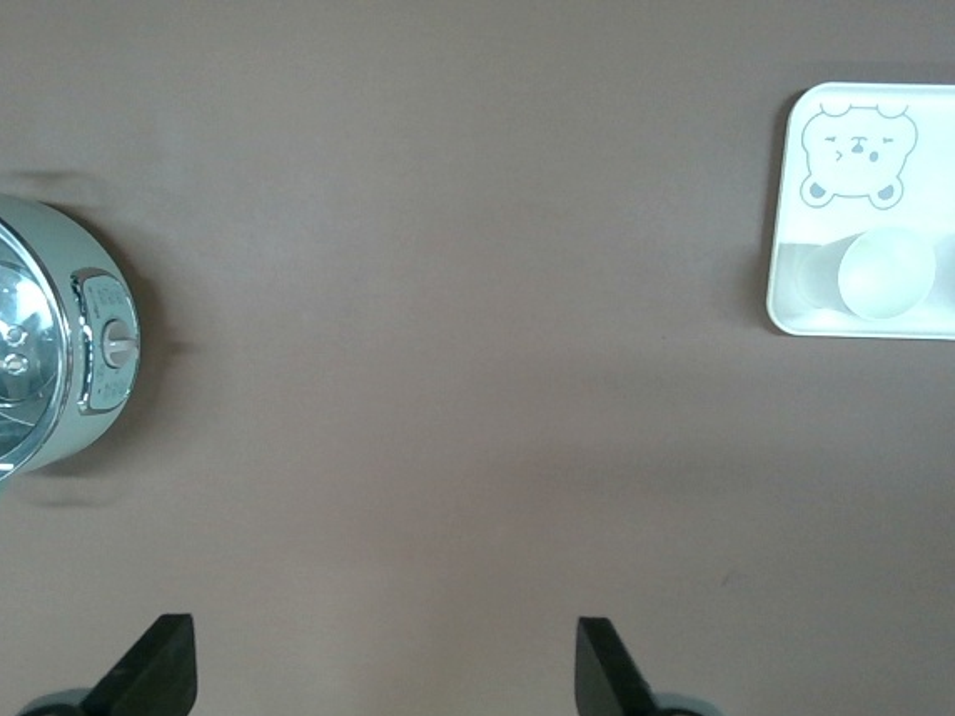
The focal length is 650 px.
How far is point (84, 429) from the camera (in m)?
0.553
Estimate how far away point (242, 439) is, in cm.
64.0
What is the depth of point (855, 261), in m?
0.527
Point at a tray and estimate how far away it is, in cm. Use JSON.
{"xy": [922, 166], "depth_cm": 58.4}
